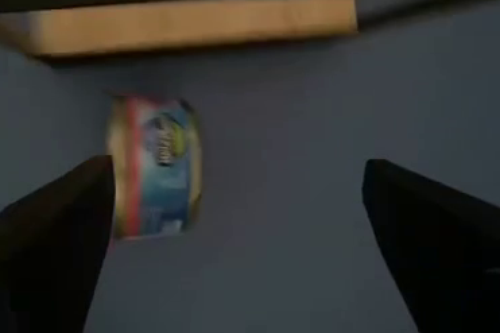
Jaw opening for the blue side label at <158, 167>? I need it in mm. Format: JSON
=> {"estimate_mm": 26}
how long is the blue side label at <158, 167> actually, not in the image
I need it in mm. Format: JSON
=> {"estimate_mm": 70}
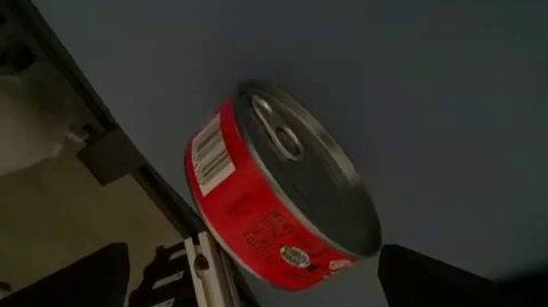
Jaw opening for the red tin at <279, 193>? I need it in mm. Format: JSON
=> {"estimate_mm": 71}
